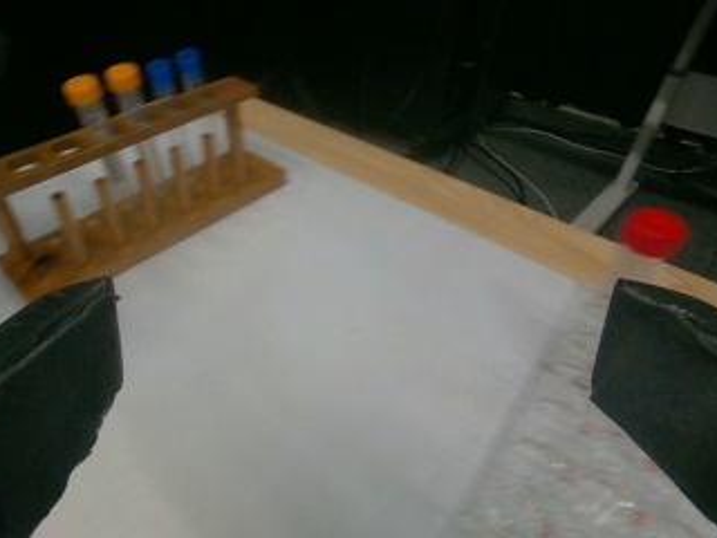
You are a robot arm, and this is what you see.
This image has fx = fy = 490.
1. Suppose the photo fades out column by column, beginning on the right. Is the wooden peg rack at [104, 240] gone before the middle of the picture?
no
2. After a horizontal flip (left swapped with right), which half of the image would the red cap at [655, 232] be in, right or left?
left
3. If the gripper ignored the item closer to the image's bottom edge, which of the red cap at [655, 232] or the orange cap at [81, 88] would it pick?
the orange cap
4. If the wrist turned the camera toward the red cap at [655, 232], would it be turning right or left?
right
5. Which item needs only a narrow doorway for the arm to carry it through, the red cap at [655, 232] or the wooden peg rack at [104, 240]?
the red cap
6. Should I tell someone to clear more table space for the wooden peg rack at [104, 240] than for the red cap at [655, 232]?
yes
